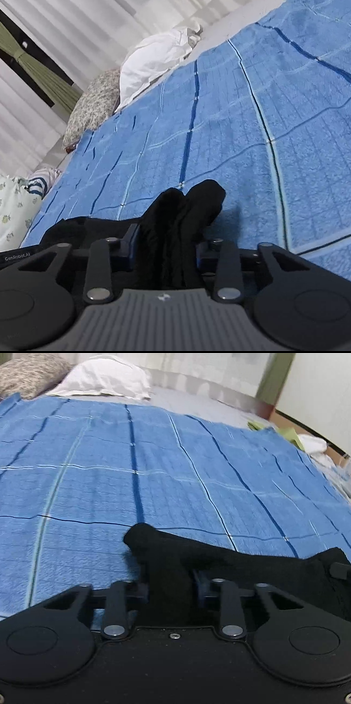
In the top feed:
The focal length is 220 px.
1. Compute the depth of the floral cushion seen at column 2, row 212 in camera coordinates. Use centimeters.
approximately 75.6 centimeters
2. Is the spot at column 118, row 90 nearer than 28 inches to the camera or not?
no
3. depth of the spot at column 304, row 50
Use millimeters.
approximately 245 millimeters
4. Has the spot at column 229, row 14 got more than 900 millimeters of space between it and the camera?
yes
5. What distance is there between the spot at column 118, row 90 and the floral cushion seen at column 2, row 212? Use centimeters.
approximately 94.0 centimeters
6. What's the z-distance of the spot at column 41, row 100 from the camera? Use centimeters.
approximately 163.2 centimeters
